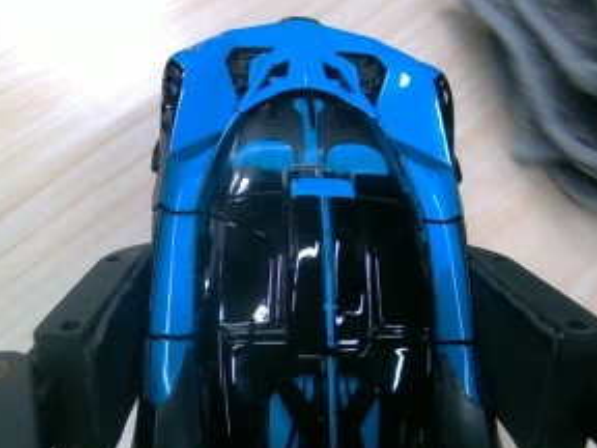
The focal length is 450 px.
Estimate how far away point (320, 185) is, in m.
0.082
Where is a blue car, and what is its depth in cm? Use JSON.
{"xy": [309, 395], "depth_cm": 7.1}
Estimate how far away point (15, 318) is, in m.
0.133
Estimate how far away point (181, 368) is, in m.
0.076
